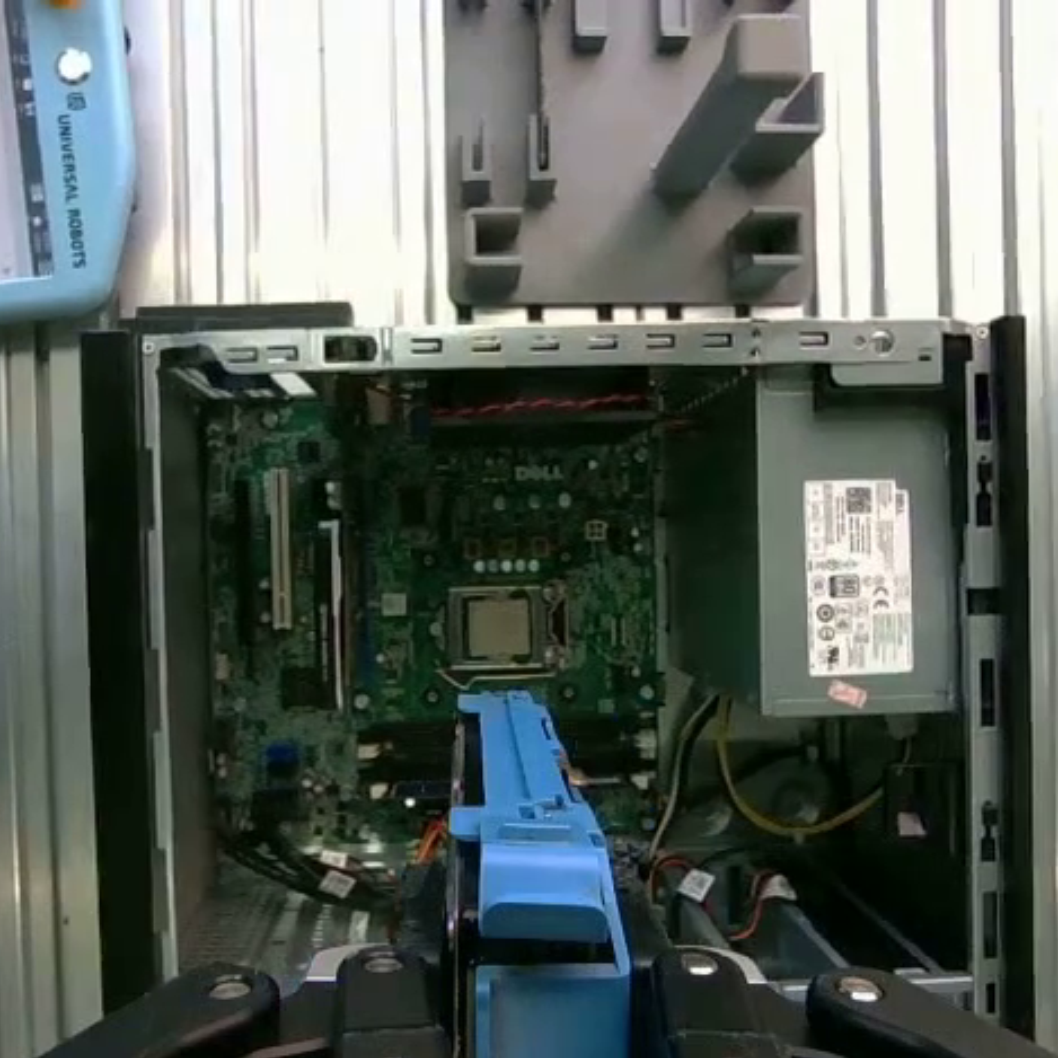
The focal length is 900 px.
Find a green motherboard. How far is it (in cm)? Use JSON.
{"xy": [411, 558], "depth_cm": 48.7}
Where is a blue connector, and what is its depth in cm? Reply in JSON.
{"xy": [551, 1020], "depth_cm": 11.7}
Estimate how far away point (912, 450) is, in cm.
35.3
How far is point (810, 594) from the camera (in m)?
0.353
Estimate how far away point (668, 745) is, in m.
0.498
